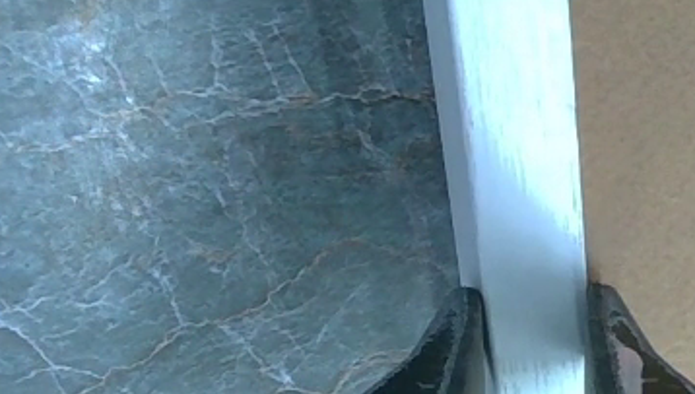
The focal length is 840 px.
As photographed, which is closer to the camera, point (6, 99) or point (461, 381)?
point (461, 381)

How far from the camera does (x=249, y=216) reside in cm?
15.5

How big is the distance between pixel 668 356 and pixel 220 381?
87mm

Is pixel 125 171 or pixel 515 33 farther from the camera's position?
pixel 125 171

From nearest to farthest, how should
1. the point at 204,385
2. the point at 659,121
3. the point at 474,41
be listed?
the point at 474,41 → the point at 659,121 → the point at 204,385

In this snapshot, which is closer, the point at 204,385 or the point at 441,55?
the point at 441,55

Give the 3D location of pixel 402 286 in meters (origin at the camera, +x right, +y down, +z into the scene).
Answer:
(0.011, 0.017, 0.163)

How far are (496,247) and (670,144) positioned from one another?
0.040 metres

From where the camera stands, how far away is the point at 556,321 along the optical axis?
0.393 ft

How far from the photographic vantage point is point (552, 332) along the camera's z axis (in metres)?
0.114

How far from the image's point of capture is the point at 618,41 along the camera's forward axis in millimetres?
136

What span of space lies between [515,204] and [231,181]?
0.168 ft

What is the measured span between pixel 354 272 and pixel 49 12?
6.5 cm

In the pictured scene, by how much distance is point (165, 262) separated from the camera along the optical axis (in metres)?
0.157

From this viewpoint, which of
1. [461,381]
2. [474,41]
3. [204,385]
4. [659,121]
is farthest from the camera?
[204,385]

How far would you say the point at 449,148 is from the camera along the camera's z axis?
0.137 meters

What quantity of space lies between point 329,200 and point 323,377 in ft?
0.122

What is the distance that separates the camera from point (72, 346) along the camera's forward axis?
16.2 cm

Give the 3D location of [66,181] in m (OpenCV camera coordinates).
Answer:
(-0.044, -0.002, 0.151)

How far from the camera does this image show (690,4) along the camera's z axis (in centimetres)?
13.4

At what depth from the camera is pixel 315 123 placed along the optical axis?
0.491ft

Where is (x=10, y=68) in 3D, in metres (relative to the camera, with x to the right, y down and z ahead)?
(-0.050, -0.020, 0.143)

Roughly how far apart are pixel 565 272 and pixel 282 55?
59 mm
